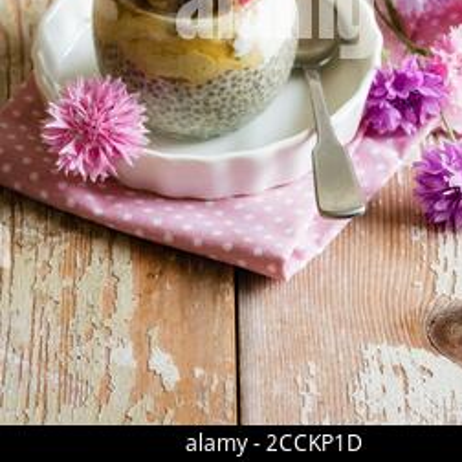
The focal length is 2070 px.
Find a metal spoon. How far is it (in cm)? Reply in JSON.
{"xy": [327, 145], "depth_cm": 77.3}
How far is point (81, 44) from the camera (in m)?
0.836
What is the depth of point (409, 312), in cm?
74.8
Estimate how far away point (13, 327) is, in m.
0.740
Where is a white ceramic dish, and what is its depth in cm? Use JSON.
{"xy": [253, 140], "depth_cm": 80.0}
